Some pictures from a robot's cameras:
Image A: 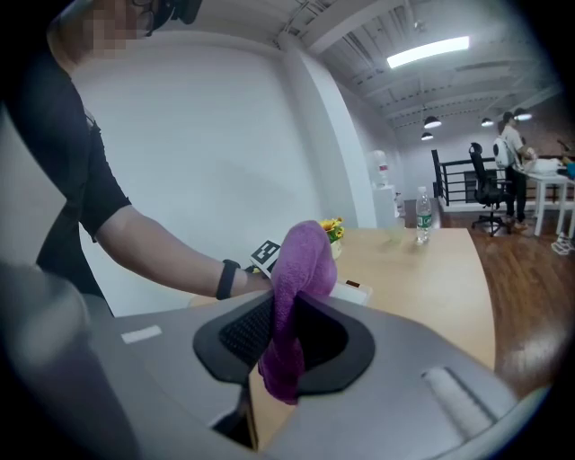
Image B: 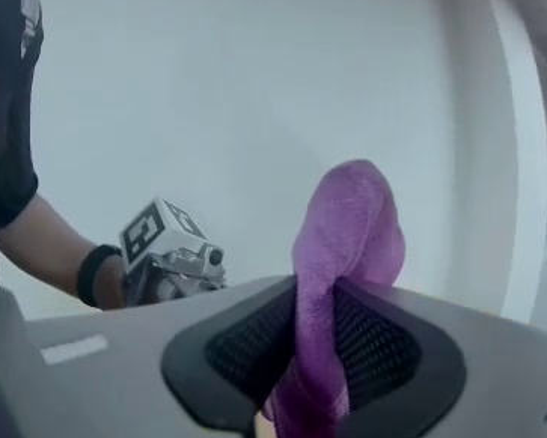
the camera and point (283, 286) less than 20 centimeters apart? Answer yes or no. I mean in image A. Yes
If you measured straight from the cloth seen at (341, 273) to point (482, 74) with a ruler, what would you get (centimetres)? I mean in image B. 137
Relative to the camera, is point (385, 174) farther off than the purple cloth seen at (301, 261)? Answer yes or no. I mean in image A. Yes
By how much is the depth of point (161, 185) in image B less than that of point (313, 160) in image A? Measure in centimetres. 51
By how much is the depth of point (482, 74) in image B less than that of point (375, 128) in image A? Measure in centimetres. 198
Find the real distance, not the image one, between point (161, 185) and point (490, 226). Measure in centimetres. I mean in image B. 135
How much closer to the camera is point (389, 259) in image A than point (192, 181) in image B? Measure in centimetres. 23
